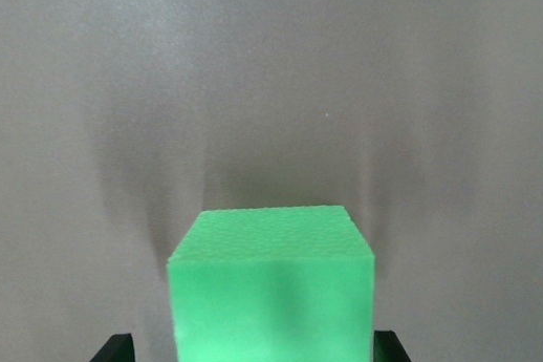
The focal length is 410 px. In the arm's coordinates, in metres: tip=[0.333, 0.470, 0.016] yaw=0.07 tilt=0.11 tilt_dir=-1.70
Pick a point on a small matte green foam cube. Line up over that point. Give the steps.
Small matte green foam cube: pixel (273, 283)
Spot straight below the gripper: (254, 339)
Gap right in the picture ≈ 0.009 m
Gap up in the picture ≈ 0.044 m
Picture right, in the arm's axes = (cos(yaw), sin(yaw)) = (cos(0.07), sin(0.07)) = (0.998, 0.070)
Picture up, in the arm's axes = (-sin(yaw), cos(yaw)) = (-0.070, 0.998)
Move = gap right * picture right + gap up * picture up = 0.009 * (0.998, 0.070) + 0.044 * (-0.070, 0.998) = (0.006, 0.045) m
Target = tip + move = (0.333, 0.470) + (0.006, 0.045) = (0.339, 0.515) m
Length of the move = sqrt(0.006^2 + 0.045^2) = 0.045 m
Lined up before moving (within 0.02 m)? 0.045 >= 0.02, so no
